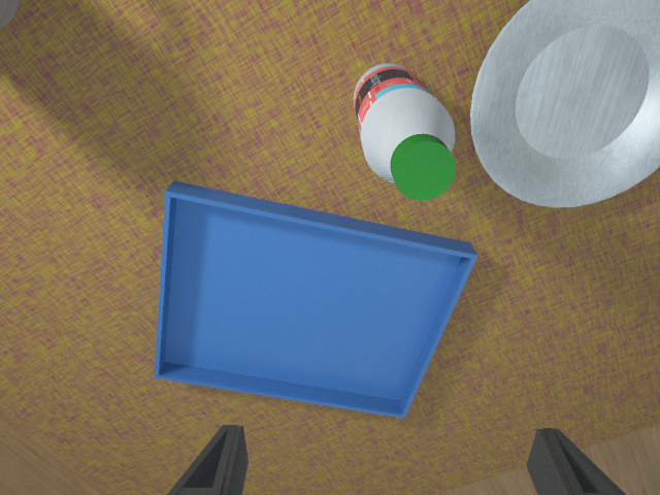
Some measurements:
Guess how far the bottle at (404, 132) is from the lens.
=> Roughly 9.2 inches from the viewpoint.
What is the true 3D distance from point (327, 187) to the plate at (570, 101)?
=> Approximately 8.1 inches.
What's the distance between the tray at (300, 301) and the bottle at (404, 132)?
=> That's roughly 10.3 inches.
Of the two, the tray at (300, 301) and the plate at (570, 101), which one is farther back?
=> Probably the tray.
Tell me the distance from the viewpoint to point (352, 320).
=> Point (352, 320) sits about 18.6 inches away.
